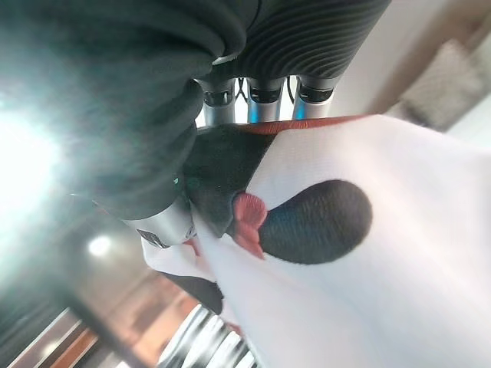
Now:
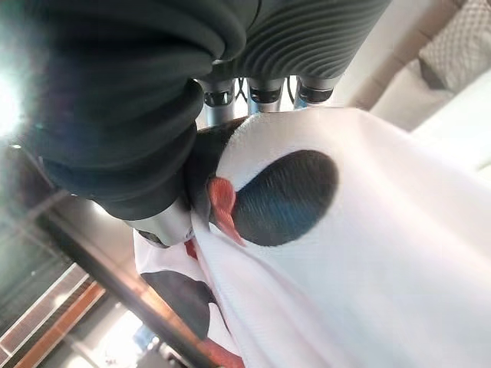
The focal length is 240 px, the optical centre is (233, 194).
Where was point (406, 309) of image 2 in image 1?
out of view
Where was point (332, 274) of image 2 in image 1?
out of view
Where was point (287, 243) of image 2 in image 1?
moved
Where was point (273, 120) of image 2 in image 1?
moved
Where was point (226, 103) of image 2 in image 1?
on the gripper
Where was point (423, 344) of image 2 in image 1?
out of view
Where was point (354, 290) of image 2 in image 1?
out of view
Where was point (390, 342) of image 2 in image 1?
out of view
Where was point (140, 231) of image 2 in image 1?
on the gripper
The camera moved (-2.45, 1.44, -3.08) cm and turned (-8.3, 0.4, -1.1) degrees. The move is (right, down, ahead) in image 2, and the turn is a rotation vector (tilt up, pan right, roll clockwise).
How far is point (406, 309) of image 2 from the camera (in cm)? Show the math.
Match in image 1: out of view, so can't triangulate
Depth ≈ 8.4 cm
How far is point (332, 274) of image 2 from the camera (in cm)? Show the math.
Match in image 1: out of view, so can't triangulate
Depth ≈ 9.0 cm
